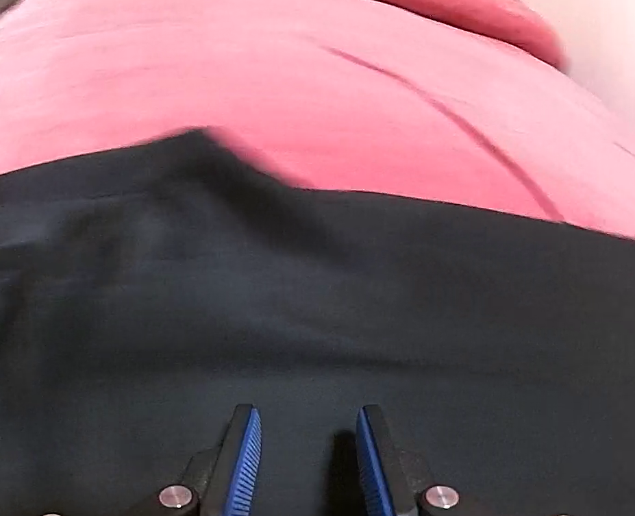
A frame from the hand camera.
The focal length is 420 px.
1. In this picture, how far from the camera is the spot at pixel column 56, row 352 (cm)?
11.6
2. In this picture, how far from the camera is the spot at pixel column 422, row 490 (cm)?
7.5
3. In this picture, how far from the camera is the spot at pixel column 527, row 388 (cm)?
15.9
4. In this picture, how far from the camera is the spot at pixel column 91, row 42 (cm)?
38.4
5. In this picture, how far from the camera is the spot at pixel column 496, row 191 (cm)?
30.1
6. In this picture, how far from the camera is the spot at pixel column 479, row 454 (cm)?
13.2
